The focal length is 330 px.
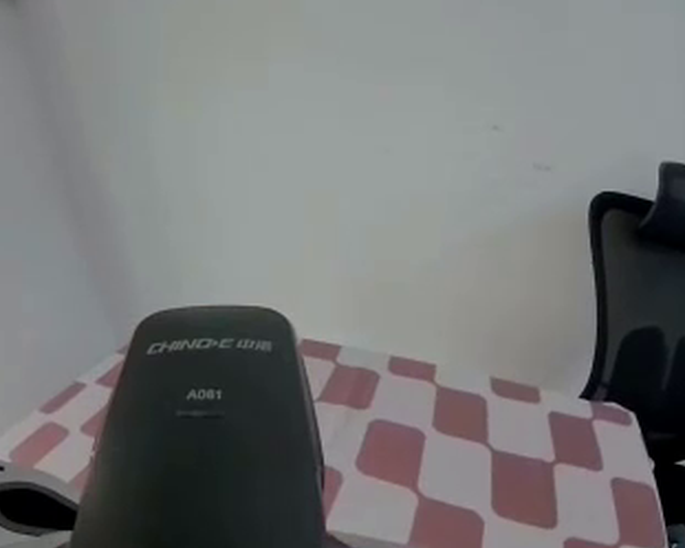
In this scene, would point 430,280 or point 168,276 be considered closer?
point 430,280

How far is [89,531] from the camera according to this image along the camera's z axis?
0.148 ft

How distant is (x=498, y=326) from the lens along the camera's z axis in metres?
1.013

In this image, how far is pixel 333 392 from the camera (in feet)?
1.373

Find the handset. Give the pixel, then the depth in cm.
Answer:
(199, 463), 6.4 cm

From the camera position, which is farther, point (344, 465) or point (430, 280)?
point (430, 280)

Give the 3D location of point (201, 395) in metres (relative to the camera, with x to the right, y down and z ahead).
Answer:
(-0.036, 0.032, 0.079)

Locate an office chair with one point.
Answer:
[670, 311]

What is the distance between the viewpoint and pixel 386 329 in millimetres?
1097

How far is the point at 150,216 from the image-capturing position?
44.62 inches

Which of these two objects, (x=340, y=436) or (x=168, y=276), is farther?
(x=168, y=276)

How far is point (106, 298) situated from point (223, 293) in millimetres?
693

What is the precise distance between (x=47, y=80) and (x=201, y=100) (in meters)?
0.762

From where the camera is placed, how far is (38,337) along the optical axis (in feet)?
3.176

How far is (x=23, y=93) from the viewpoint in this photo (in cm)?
92.7

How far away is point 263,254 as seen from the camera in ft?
3.618

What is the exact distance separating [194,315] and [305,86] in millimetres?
958

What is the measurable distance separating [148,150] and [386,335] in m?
1.015

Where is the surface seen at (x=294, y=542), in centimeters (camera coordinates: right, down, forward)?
(-0.6, 5.8, 5.9)
